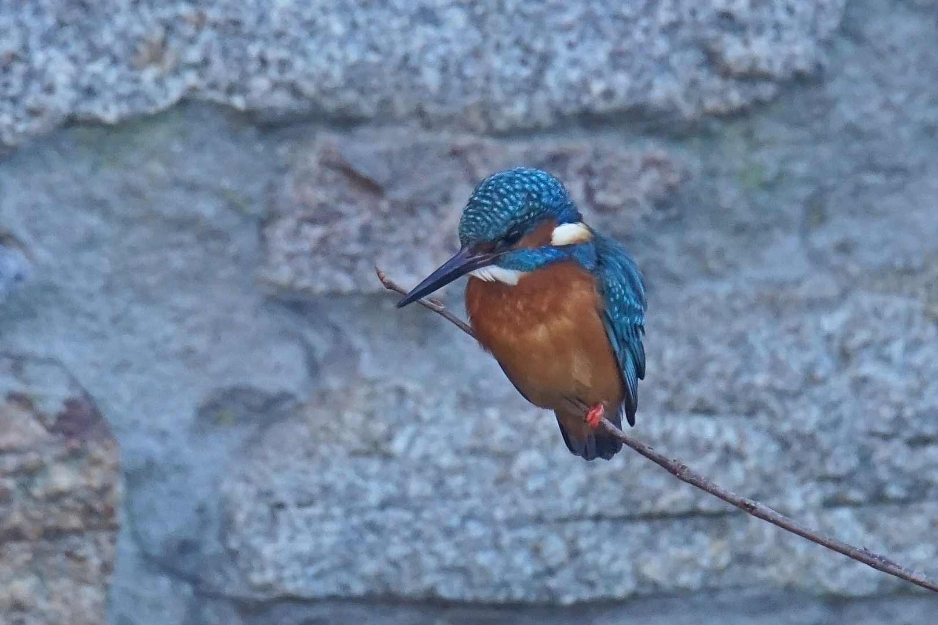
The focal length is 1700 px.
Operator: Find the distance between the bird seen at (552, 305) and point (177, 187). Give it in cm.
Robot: Close to 16.6 cm.
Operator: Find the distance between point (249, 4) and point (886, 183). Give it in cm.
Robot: Close to 28.7 cm.
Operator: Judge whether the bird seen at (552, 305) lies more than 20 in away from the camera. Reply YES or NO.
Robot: YES.
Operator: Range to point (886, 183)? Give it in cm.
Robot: Maybe 74.7 cm.
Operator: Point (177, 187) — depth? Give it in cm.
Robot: Point (177, 187) sits about 71.7 cm away.
